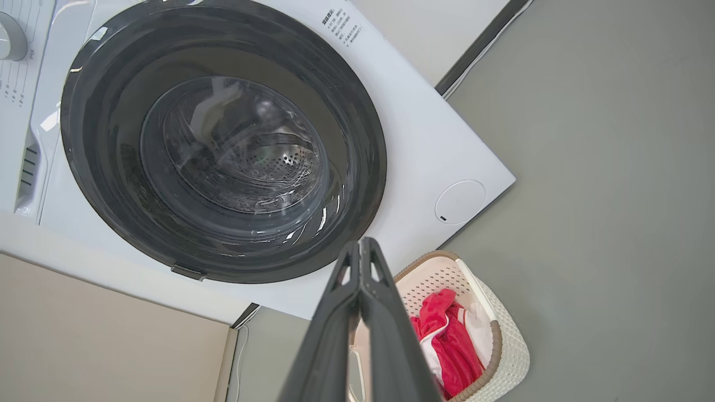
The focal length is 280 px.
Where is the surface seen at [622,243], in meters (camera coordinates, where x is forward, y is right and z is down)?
(0.383, 0.385, 0.063)

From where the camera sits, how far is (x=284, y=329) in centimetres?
111.2

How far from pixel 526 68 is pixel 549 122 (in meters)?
0.211

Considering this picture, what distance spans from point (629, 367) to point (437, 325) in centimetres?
24.6

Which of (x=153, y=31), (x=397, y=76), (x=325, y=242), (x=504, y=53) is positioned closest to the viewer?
(x=153, y=31)

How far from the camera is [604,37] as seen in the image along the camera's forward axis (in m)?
0.540

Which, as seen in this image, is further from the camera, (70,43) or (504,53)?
(504,53)

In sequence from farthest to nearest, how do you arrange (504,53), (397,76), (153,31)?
1. (504,53)
2. (397,76)
3. (153,31)

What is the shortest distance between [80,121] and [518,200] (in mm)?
731

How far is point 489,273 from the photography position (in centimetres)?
52.8

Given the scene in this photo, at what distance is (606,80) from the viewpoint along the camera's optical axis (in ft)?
1.644

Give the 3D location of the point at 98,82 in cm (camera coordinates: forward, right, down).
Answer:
(33.2, -32.8, -15.0)

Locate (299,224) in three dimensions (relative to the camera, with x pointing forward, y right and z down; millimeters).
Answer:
(534, -112, 47)

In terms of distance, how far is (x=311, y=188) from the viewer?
0.514 meters

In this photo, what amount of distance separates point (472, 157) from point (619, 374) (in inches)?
14.55

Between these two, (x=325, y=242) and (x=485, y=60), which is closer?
(x=325, y=242)

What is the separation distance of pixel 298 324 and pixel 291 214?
2.256 feet

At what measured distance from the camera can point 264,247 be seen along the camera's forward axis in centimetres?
54.4

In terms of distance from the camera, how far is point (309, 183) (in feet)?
1.680

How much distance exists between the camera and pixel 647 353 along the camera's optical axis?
1.028 feet

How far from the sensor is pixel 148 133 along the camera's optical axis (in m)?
0.401

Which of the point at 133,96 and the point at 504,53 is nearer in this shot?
the point at 133,96

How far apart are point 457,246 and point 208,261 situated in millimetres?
522
